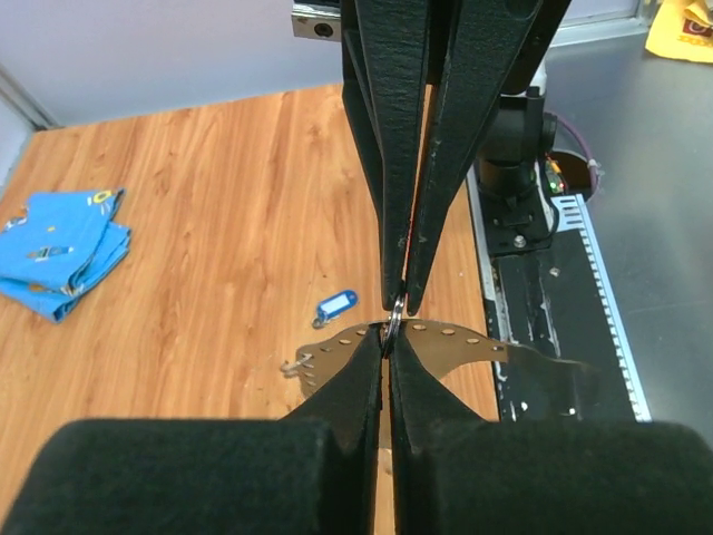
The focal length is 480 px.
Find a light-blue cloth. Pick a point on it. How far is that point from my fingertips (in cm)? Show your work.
Where the fingertips would meet: pixel (384, 332), depth ≈ 14.9 cm
Light-blue cloth: pixel (58, 247), depth ≈ 63.3 cm
Ahead = object depth − fingertip depth = 63.3 − 14.9 = 48.4 cm
Right of the fingertips ≈ -43.6 cm
Down from the fingertips ≈ -5.1 cm
Distance = √(ahead² + right² + down²) = √(48.4² + (-43.6)² + (-5.1)²) = 65.3 cm
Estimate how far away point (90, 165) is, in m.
0.742
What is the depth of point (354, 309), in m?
0.535
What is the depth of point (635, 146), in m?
0.588
